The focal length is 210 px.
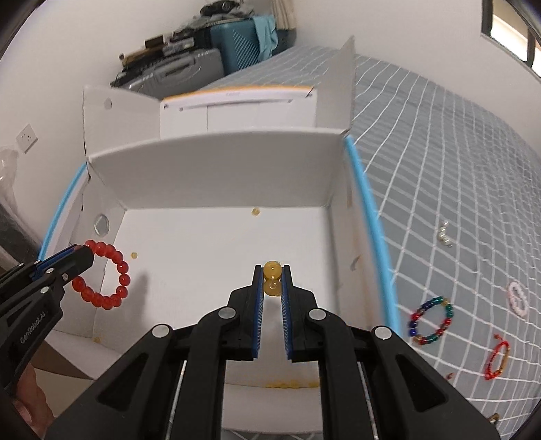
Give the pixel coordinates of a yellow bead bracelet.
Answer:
(272, 272)

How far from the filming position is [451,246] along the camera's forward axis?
9.19 inches

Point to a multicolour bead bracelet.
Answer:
[431,320]

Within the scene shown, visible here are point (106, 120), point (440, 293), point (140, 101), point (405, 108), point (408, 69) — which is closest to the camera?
point (440, 293)

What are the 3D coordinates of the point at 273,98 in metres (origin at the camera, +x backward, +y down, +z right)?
(-0.378, -0.244, 0.005)

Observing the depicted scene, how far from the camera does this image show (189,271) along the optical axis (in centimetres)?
24.0

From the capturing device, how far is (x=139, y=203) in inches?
11.27

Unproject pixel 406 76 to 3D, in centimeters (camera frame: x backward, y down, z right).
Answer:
(-62.8, -63.0, 59.1)

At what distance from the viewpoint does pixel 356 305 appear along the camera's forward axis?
0.15 m

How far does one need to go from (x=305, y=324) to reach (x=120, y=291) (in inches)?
7.62

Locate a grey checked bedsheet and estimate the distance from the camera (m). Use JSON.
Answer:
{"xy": [441, 168], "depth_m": 0.348}

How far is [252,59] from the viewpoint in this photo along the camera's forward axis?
31.72 inches

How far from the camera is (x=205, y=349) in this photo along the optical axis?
5.4 centimetres

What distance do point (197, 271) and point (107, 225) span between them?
173 millimetres

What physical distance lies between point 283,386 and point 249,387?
3.4cm

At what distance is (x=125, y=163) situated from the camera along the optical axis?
0.716 feet

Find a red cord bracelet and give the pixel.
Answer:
[498, 362]

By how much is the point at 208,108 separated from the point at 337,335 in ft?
1.48

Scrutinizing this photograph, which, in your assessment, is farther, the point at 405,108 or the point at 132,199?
the point at 405,108

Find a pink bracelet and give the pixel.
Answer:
(518, 299)

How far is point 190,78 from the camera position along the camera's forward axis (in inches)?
25.91

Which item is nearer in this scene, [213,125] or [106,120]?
[106,120]
